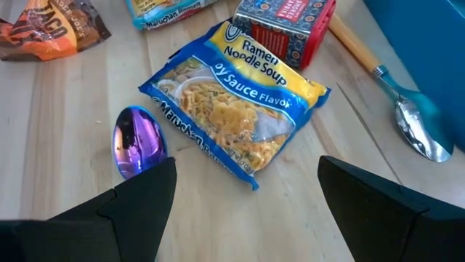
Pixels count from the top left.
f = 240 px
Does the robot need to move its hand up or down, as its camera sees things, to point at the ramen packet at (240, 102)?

up

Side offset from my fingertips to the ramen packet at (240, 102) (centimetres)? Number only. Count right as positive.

-0.4

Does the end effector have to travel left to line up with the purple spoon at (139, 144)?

yes

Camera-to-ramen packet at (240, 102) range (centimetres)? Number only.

18.7

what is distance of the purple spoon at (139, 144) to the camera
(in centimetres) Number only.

18.4

